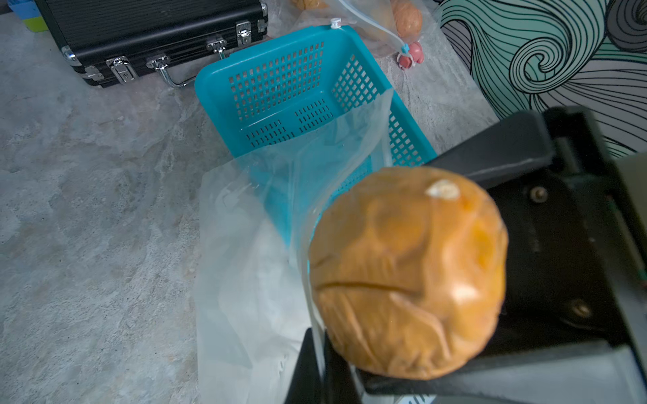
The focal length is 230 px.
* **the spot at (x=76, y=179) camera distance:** 318 mm
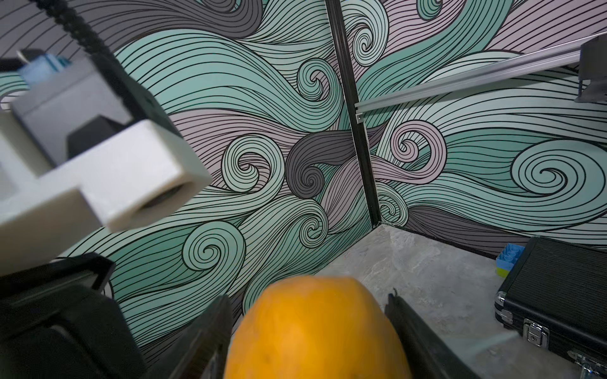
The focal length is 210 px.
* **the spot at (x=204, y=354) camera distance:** 72 mm
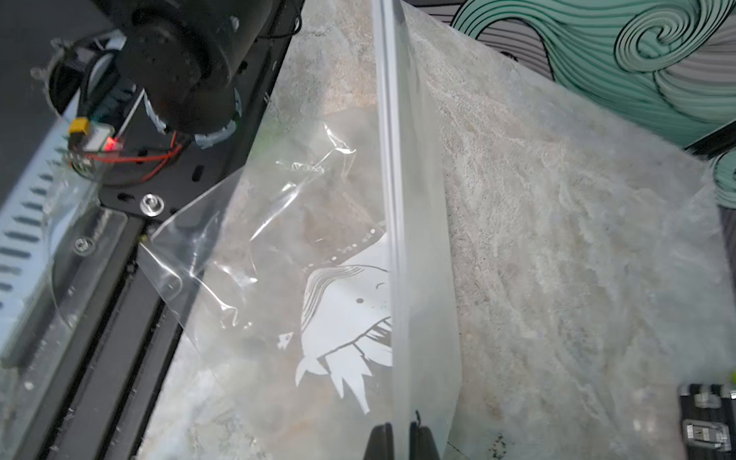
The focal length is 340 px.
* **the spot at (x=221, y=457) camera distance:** 255 mm
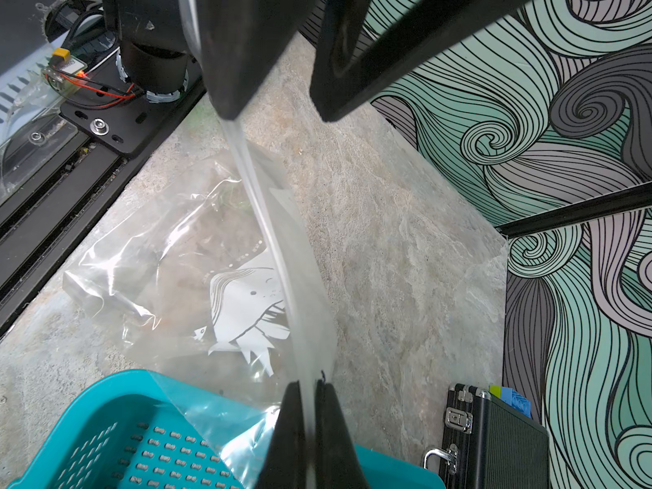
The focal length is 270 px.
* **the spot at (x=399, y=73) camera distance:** 78 mm
